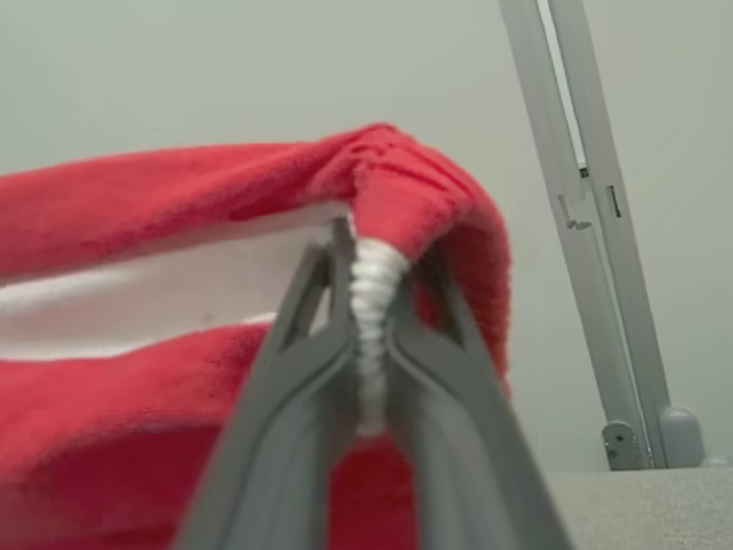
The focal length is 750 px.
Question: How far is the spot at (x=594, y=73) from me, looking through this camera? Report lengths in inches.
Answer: The spot at (x=594, y=73) sits about 28.9 inches away.

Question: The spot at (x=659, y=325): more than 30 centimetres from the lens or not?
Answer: yes

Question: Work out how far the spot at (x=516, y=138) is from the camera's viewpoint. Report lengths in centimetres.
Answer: About 77.7 centimetres.

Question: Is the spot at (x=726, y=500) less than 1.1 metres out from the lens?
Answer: yes

